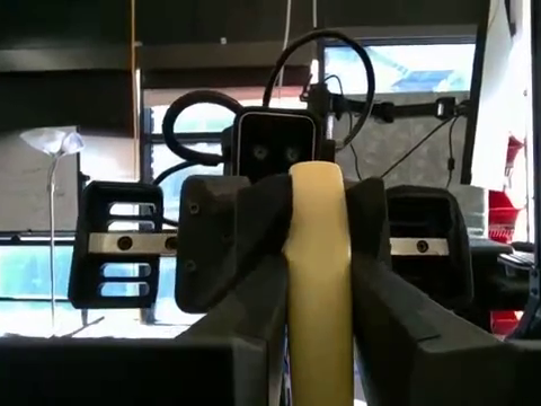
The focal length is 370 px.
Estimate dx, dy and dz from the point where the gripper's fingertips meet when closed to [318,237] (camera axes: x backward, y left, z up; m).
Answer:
(0.012, 0.001, 0.011)

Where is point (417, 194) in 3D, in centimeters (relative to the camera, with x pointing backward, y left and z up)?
(-19.7, -8.1, 0.5)

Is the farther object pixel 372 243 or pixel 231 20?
pixel 231 20

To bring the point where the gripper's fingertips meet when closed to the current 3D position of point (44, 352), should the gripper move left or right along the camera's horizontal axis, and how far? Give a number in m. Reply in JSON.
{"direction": "left", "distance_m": 0.036}

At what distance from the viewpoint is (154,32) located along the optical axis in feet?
9.672

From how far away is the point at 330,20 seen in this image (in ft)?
9.472

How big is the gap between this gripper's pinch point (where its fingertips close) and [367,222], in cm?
2.1

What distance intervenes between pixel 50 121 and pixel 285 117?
10.789 feet

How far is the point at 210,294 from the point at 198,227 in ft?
0.097

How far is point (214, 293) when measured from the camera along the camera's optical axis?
0.494ft

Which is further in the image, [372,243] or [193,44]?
[193,44]

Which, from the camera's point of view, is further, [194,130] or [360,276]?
[194,130]

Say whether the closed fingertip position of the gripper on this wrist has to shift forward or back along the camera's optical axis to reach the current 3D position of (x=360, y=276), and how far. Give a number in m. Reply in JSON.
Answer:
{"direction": "back", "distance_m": 0.021}

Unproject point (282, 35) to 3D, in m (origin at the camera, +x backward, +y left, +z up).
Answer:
(-2.921, -0.096, 1.339)

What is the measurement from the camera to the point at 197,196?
162mm

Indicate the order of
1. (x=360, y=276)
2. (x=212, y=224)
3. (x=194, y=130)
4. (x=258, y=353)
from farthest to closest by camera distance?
(x=194, y=130)
(x=212, y=224)
(x=360, y=276)
(x=258, y=353)

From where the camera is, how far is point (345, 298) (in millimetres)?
91

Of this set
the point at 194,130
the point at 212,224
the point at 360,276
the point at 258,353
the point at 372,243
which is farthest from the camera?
the point at 194,130

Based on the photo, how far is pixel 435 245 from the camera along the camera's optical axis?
0.640ft

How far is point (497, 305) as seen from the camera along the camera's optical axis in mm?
750

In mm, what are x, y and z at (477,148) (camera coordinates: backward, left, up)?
(-592, -344, 91)

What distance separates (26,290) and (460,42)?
13.204 ft

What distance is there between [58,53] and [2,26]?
0.489m

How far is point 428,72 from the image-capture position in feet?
9.503

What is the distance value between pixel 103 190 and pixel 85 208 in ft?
0.038

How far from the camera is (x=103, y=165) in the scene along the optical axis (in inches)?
116.63

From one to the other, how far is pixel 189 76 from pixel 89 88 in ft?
2.635
